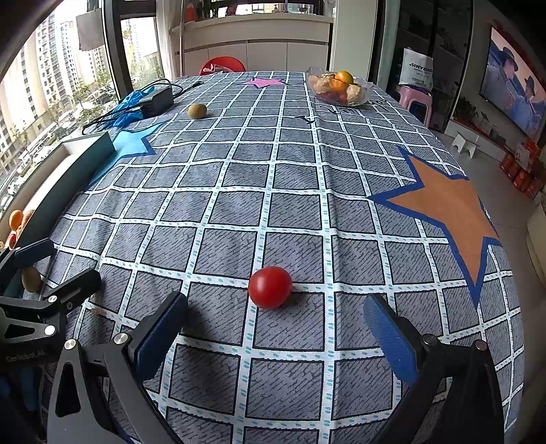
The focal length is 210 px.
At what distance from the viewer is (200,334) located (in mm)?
100

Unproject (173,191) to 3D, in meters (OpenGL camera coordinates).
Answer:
(-0.089, 0.037, -0.167)

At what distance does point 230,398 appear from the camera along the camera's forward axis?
0.080 meters

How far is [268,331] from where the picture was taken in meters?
0.103

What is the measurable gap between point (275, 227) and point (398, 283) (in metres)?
0.091

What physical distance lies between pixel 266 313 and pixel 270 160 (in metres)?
0.139

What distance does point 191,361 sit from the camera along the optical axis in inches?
3.57

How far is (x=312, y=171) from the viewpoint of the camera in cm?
17.9

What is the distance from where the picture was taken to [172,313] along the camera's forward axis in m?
0.085

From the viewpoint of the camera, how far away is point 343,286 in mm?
117

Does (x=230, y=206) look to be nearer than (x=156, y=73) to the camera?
Yes

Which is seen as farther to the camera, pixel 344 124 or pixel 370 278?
pixel 344 124

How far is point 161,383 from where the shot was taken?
80 mm

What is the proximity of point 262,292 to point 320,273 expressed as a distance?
0.131ft

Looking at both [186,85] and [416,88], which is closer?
[186,85]

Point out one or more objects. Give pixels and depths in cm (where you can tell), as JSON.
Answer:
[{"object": "checked cloth", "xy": [293, 178], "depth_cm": 17.3}, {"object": "charger", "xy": [158, 99], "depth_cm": 28.3}, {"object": "glass bowl", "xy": [367, 89]}, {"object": "tomato", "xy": [270, 288], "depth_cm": 10.0}]

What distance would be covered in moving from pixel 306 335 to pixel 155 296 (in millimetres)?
93

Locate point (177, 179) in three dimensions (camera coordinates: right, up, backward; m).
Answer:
(-0.091, 0.050, -0.177)
